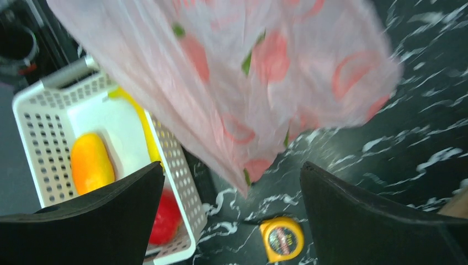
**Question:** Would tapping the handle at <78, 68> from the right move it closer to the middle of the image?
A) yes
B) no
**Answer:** B) no

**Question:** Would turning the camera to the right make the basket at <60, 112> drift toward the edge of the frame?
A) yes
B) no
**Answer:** A) yes

